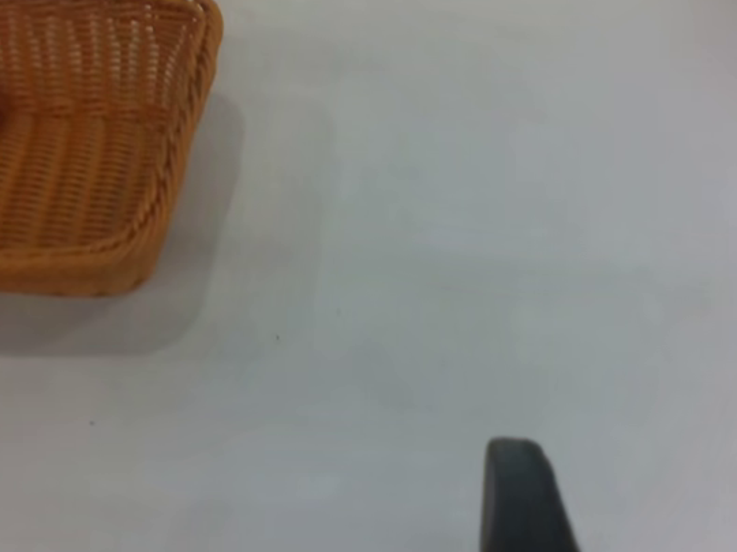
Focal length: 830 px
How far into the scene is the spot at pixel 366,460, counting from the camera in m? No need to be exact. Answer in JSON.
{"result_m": 0.43}
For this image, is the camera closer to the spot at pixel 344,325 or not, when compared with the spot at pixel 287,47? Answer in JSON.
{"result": true}
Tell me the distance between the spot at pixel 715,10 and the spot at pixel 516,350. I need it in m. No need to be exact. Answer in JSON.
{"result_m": 0.33}
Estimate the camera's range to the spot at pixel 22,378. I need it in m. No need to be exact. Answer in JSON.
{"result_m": 0.44}
